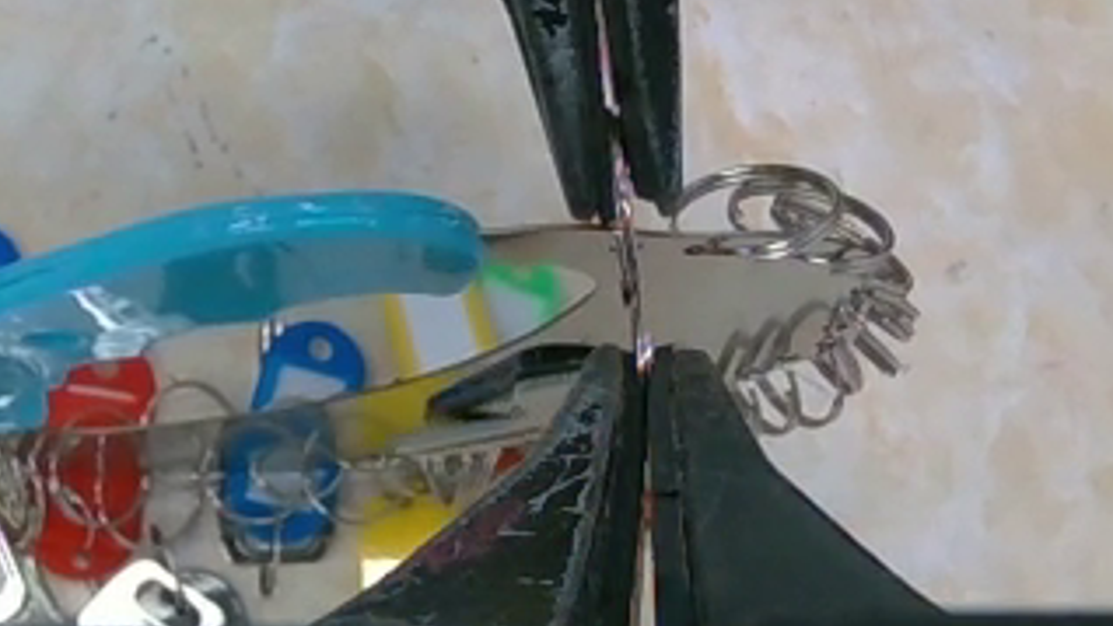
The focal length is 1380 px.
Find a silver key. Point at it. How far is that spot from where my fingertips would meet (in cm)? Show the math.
Where the fingertips would meet: at (658, 379), depth ≈ 14.9 cm
Silver key: at (145, 599), depth ≈ 26.6 cm
Ahead = object depth - fingertip depth = 26.6 - 14.9 = 11.7 cm
Right of the fingertips ≈ -10.3 cm
Down from the fingertips ≈ 5.9 cm
Straight-line distance = sqrt(ahead^2 + right^2 + down^2) = sqrt(11.7^2 + (-10.3)^2 + 5.9^2) = 16.7 cm
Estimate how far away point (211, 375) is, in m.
0.291
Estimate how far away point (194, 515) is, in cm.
27.8
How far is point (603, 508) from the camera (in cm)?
9.9
